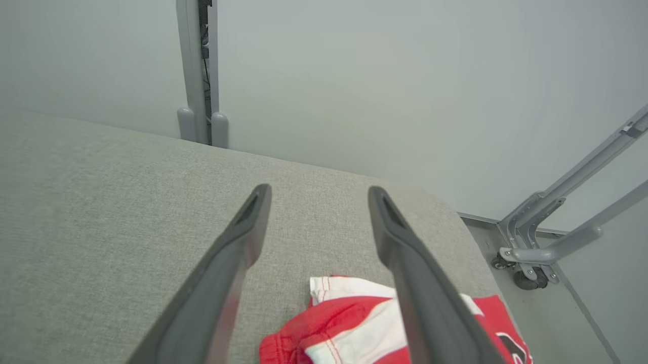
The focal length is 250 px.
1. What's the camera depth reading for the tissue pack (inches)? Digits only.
Not in view
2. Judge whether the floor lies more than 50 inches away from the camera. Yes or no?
No
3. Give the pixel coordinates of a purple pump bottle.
No purple pump bottle in view
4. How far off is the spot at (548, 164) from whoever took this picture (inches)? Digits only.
28
